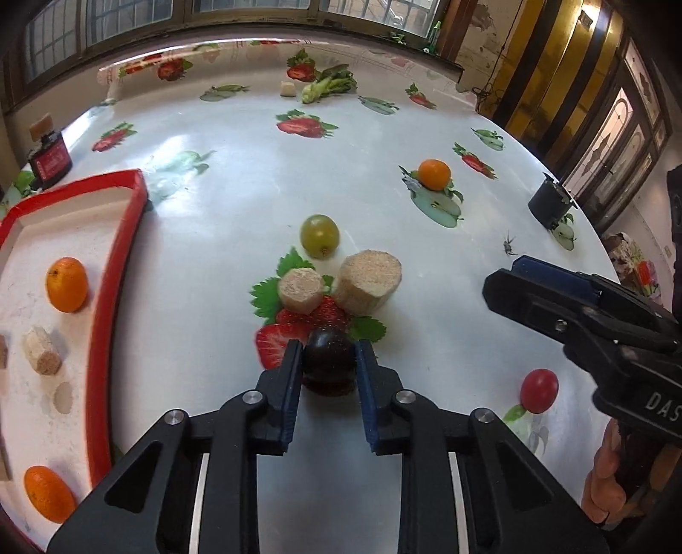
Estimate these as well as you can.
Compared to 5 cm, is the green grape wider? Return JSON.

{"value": false}

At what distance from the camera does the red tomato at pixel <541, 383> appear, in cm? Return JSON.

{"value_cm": 12.5}

